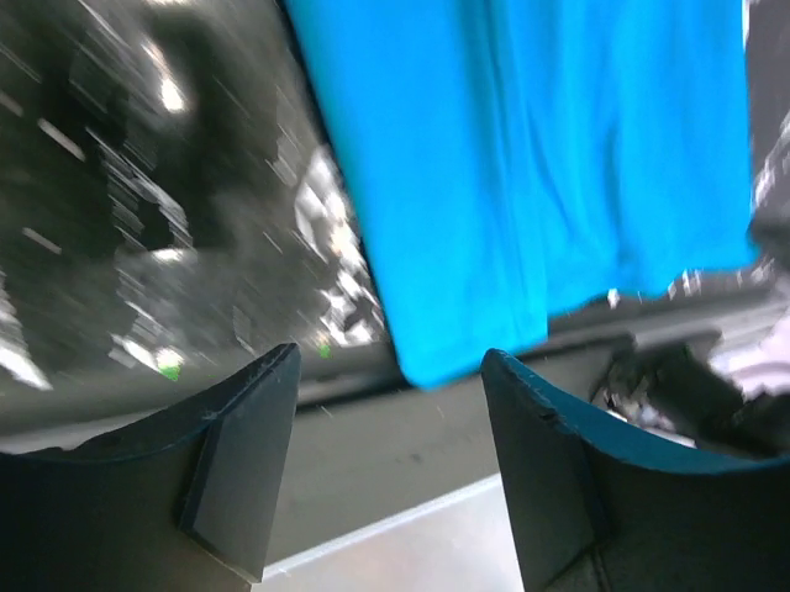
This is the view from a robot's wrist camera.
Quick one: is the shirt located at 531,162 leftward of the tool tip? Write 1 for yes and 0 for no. 0
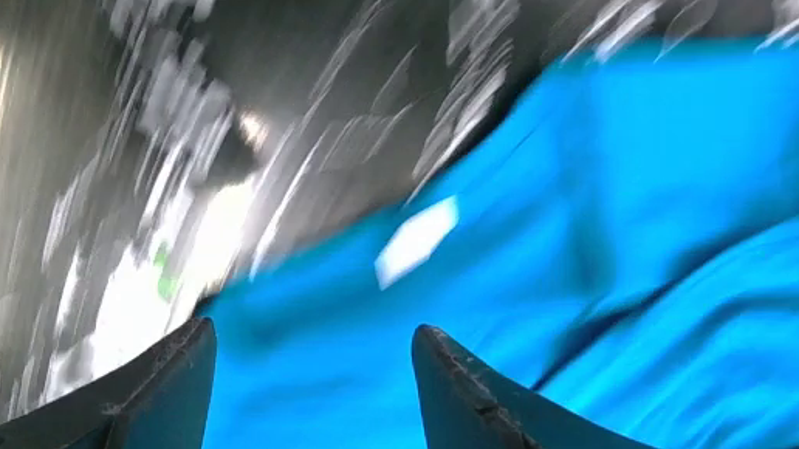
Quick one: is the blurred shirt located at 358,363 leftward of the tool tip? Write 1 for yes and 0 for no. 0
